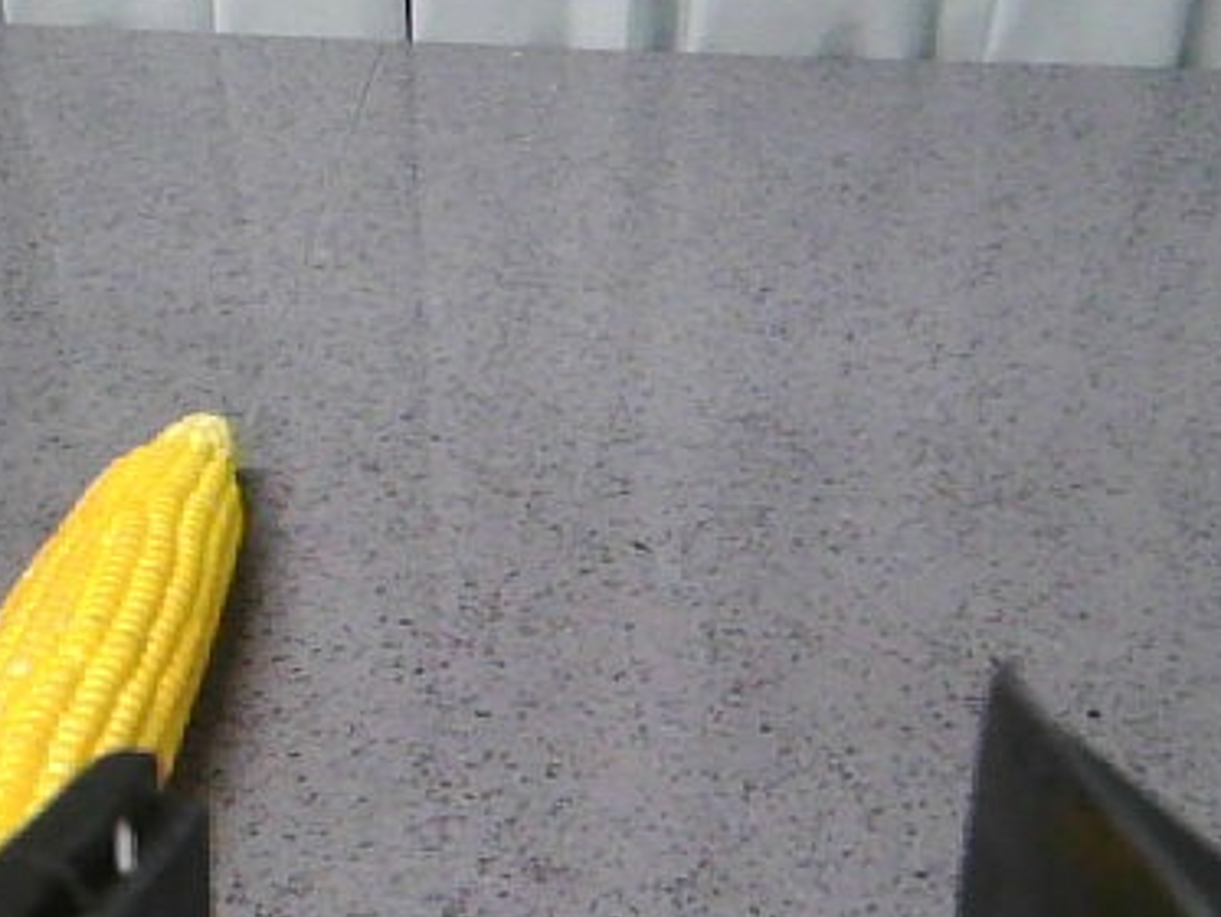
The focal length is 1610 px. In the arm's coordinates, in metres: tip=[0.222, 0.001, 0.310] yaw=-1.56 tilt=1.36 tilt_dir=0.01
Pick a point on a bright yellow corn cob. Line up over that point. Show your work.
Bright yellow corn cob: at (86, 663)
Going straight down, the gripper lands: below the picture
Offset right in the picture ≈ -0.106 m
Offset up in the picture ≈ 0.185 m
Picture right, in the arm's axes = (cos(yaw), sin(yaw)) = (cos(-1.56), sin(-1.56)) = (0.011, -1.000)
Picture up, in the arm's axes = (-sin(yaw), cos(yaw)) = (1.000, 0.011)
Move = offset right * picture right + offset up * picture up = -0.106 * (0.011, -1.000) + 0.185 * (1.000, 0.011) = (0.184, 0.108) m
New position = tip + move = (0.222, 0.001) + (0.184, 0.108) = (0.406, 0.109) m
Distance to move = sqrt(0.184^2 + 0.108^2) = 0.213 m
Lined up before moving (within 0.02 m)? 0.213 >= 0.02, so no
